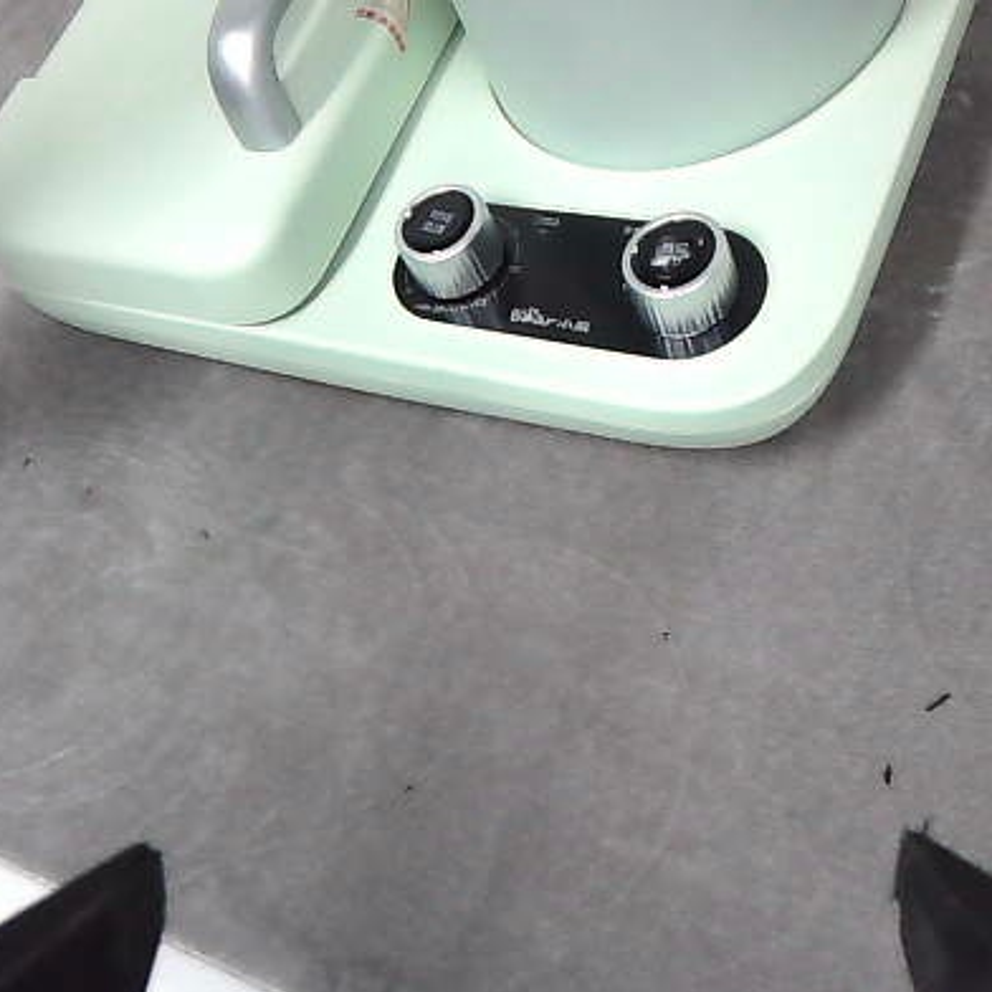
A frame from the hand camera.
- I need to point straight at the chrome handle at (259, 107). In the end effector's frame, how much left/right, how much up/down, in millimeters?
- 92 millimeters left and 89 millimeters up
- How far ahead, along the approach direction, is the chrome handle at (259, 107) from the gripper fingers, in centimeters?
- 31.9 centimeters
